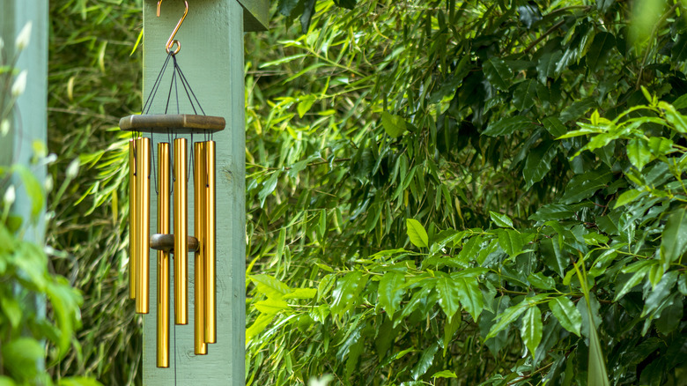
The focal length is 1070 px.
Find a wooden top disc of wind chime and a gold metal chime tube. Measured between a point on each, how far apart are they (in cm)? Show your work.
Wooden top disc of wind chime: pixel (172, 123), depth ≈ 133.3 cm
Gold metal chime tube: pixel (163, 256), depth ≈ 140.6 cm
Difference in the image plane ≈ 17.2 cm
Depth difference = 140.6 - 133.3 = 7.3 cm
Total distance = sqrt(difference in the image plane^2 + depth difference^2) = sqrt(17.2^2 + 7.3^2) = 18.7 cm
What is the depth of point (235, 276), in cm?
148.9
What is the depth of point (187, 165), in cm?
139.2
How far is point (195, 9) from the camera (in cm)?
151.7
